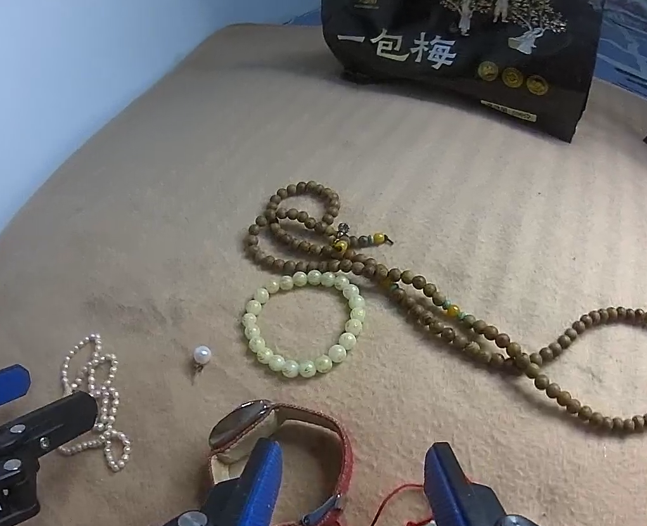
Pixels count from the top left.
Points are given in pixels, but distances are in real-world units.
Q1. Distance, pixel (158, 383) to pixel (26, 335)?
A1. Approx. 14.3 cm

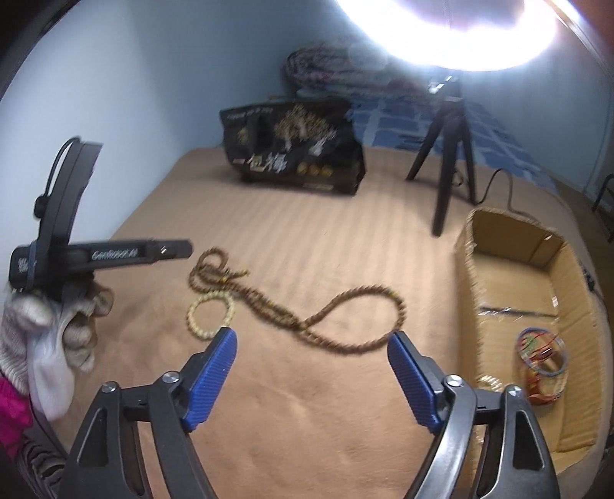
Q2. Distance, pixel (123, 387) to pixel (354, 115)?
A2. Approx. 84.6 cm

